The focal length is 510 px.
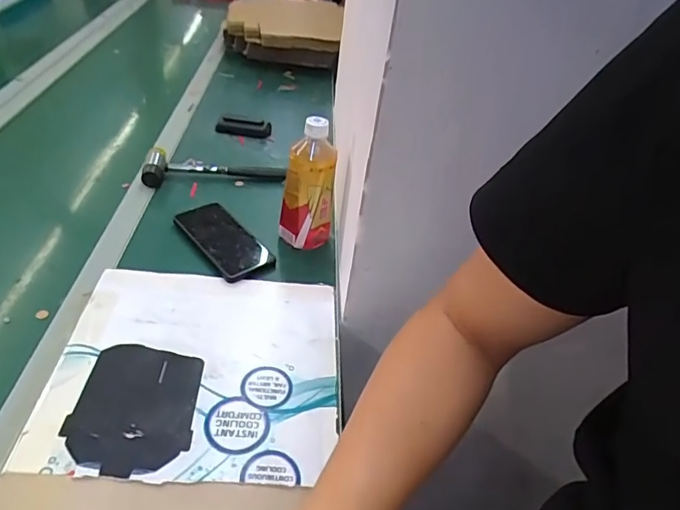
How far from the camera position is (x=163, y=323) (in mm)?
592

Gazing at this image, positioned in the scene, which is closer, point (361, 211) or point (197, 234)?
point (361, 211)

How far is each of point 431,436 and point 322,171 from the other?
40.0 cm

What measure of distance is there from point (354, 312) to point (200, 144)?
0.477 metres

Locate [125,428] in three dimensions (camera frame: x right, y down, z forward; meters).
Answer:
(-0.211, 0.171, 0.486)

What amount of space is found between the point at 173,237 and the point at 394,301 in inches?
13.13

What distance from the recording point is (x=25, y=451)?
455 millimetres

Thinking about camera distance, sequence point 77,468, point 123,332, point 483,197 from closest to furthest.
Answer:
point 483,197
point 77,468
point 123,332

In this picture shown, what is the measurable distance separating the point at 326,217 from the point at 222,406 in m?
0.304

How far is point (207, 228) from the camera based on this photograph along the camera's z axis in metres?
0.717

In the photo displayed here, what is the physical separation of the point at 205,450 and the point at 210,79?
3.130 feet

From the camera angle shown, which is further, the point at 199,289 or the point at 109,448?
the point at 199,289

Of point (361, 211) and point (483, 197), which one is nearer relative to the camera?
point (483, 197)

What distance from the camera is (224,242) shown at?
2.308ft

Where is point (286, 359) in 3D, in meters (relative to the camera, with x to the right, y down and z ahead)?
(-0.061, 0.119, 0.578)

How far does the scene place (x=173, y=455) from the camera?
1.555 feet

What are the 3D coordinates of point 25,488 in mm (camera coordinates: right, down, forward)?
(-278, 207, 431)

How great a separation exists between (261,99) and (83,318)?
764 mm

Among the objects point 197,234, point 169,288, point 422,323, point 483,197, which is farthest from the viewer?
point 197,234

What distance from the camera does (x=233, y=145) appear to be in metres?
0.940

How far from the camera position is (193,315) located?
2.002ft

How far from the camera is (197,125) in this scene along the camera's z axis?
957 millimetres

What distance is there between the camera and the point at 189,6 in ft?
5.780
